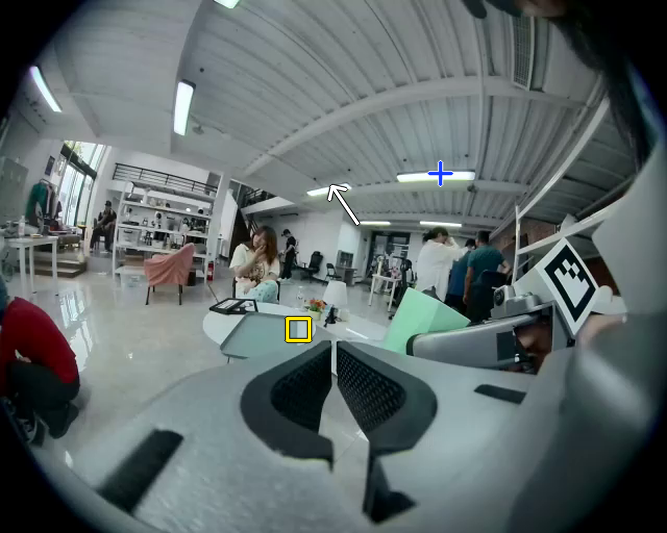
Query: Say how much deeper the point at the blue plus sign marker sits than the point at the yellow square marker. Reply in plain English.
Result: Along the optical axis, the point at the blue plus sign marker is offset behind the point at the yellow square marker by 4.1 feet.
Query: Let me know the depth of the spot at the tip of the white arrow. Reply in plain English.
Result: The depth at the spot at the tip of the white arrow is 10.4 feet.
